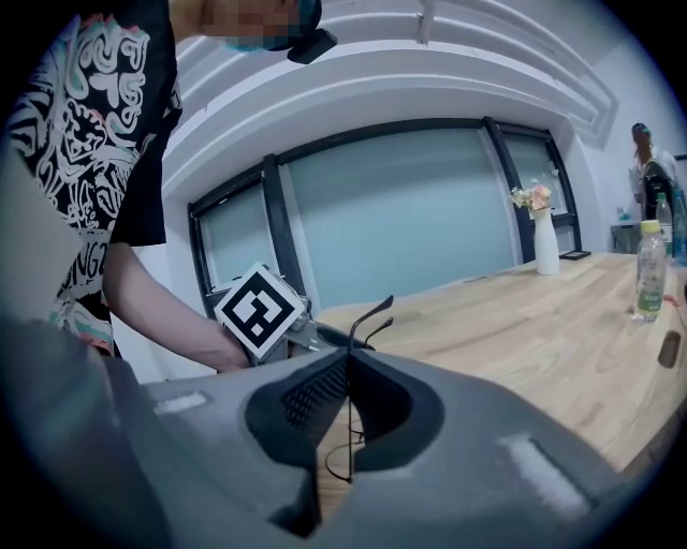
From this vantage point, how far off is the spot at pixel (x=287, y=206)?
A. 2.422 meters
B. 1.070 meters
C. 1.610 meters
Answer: B. 1.070 meters
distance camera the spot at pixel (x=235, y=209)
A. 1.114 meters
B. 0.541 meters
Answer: A. 1.114 meters
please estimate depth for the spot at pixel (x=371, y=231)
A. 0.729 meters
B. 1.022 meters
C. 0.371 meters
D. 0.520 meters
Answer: B. 1.022 meters
